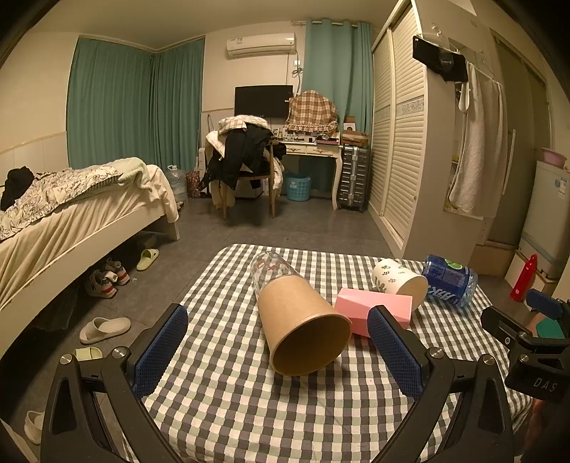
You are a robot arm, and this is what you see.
### Now find how far the checked cloth located at x=228, y=402 is from the pink cup located at x=356, y=302. Use inches. Format: JSON
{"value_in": 7.2}

### Determine whether the checked cloth located at x=228, y=402 or the blue bottle located at x=449, y=285 is closer to the camera. Format: JSON
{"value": "checked cloth"}

### What depth does the camera see the pink cup located at x=356, y=302 at? Use inches. Format: JSON
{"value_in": 9.6}

### what depth is point x=340, y=68 at
Use inches. Format: JSON
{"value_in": 75.9}

### What's the camera's distance to point x=145, y=214? Use inches. Format: JSON
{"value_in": 47.3}

### Point x=367, y=282 closer than point x=359, y=354? Format: JSON
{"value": false}

### ok so point x=436, y=317 and point x=295, y=170, which one is further away from the camera in this shot
Format: JSON
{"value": "point x=295, y=170"}

### depth of point x=206, y=397
Use inches. Format: JSON
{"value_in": 6.9}

